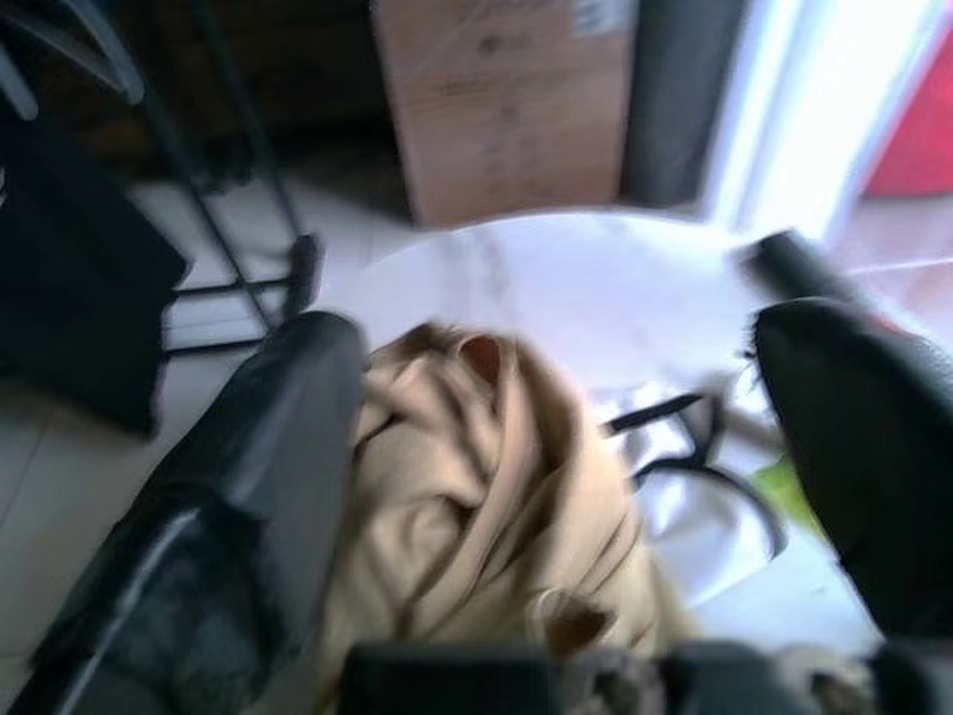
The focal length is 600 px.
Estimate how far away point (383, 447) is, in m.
0.26
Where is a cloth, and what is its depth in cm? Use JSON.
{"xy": [495, 525], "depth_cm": 24.0}
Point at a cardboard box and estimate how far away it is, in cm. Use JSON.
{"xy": [508, 90], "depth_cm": 93.4}
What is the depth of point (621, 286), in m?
0.40
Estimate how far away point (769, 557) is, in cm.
28.1
